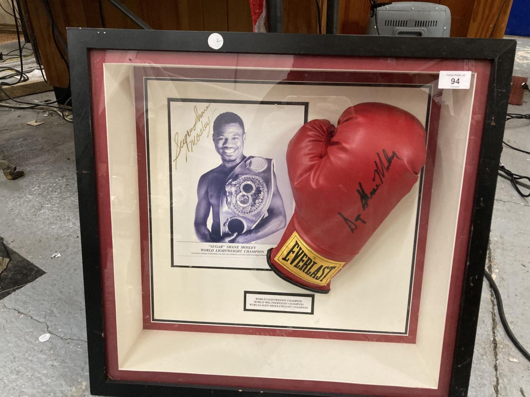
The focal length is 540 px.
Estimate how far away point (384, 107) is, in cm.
75.8
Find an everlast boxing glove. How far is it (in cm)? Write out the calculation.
Position in the image: (345, 188)
Edge pixels: (289, 281), (394, 107)
Size in the image = sqrt((394 - 289)^2 + (281 - 107)^2) = 203 px
Physical size: about 28.3 cm
Distance = focal length * physical size / size in the image = 540 * 28.3 / 203 = 75.3 cm
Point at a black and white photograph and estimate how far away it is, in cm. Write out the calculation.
Position in the image: (229, 177)
Edge pixels: (217, 264), (240, 101)
Size in the image = sqrt((240 - 217)^2 + (264 - 101)^2) = 165 px
Physical size: about 25.2 cm
Distance = focal length * physical size / size in the image = 540 * 25.2 / 165 = 82.5 cm
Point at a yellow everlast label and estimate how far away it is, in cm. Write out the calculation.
Position in the image: (306, 261)
Edge pixels: (281, 248), (333, 276)
Size in the image = sqrt((333 - 281)^2 + (276 - 248)^2) = 59 px
Physical size: about 8.8 cm
Distance = focal length * physical size / size in the image = 540 * 8.8 / 59 = 80.5 cm
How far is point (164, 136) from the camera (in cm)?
80.8
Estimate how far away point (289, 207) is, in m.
0.838
